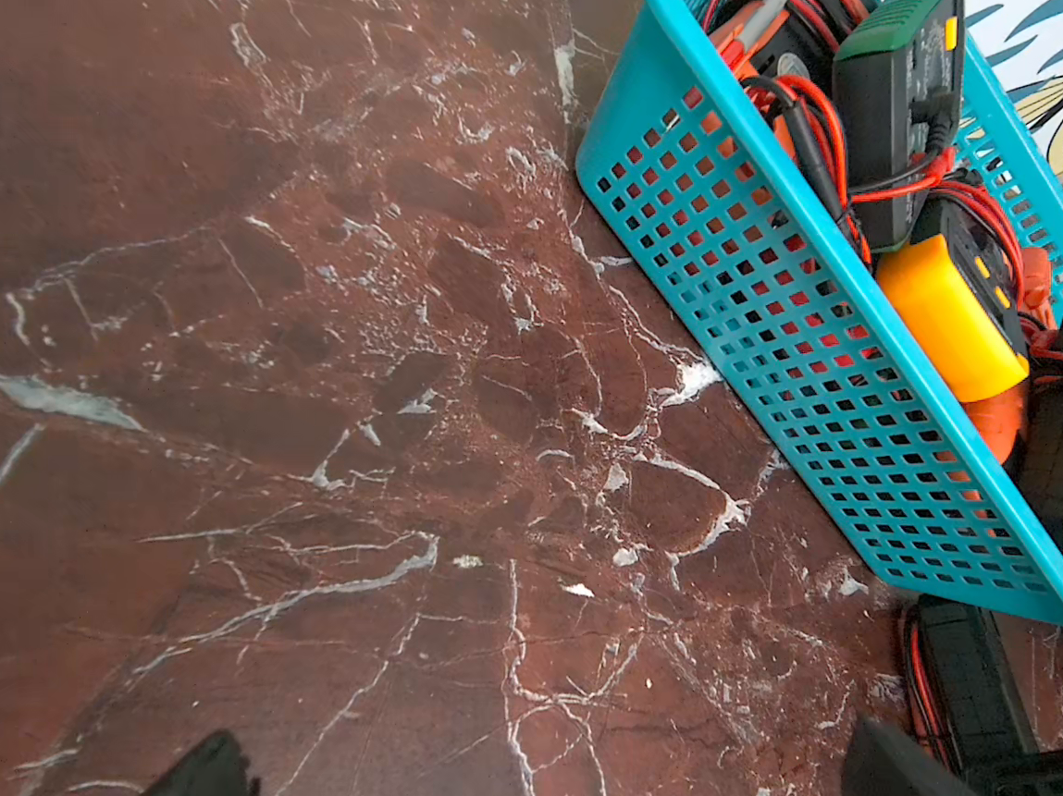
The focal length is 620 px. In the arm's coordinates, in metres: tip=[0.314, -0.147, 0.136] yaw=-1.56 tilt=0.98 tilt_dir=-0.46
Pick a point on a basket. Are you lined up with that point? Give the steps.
Basket: at (690, 178)
Spot straight below the gripper: (324, 705)
Gap right in the picture ≈ 0.104 m
Gap up in the picture ≈ 0.181 m
Picture right, in the arm's axes = (cos(yaw), sin(yaw)) = (cos(-1.56), sin(-1.56)) = (0.011, -1.000)
Picture up, in the arm's axes = (-sin(yaw), cos(yaw)) = (1.000, 0.011)
Move = gap right × picture right + gap up × picture up = 0.104 × (0.011, -1.000) + 0.181 × (1.000, 0.011) = (0.182, -0.102) m
New position = tip + move = (0.314, -0.147) + (0.182, -0.102) = (0.496, -0.249) m
Length of the move = √(0.182² + (-0.102)²) = 0.209 m
Lined up (within 0.02 m)? 0.209 ≥ 0.02, so no
